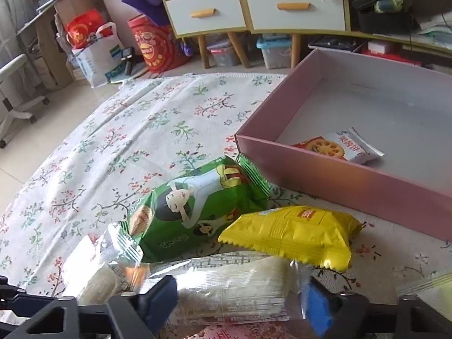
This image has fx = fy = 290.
(1) Find the green chip bag at 191,211 in the image. Is the pink box at 371,180 to the right or left of it?
Solution: right
(2) In the photo, is the white-and-orange packet right or left of the green chip bag at 191,211?
Solution: right
(3) Moving the green chip bag at 191,211 toward the white-and-orange packet: up or down, as seen in the picture?
Solution: up
(4) Can you confirm whether the green chip bag at 191,211 is narrower than 0.079 m? Return a boolean.
Solution: True
